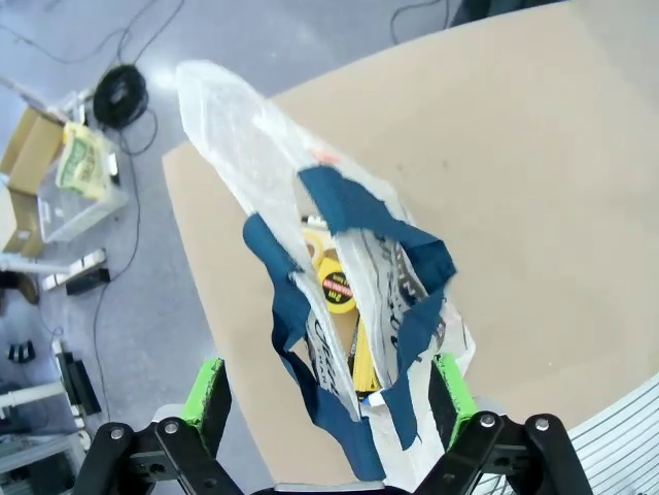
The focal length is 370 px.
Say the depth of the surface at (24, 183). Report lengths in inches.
57.3 inches

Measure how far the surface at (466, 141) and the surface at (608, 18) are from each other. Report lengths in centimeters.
40.6 centimeters

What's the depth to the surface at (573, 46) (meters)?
0.429 meters

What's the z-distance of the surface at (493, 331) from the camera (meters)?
0.444 meters

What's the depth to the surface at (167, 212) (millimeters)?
1553 millimeters

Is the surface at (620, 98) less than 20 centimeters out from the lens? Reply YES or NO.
NO

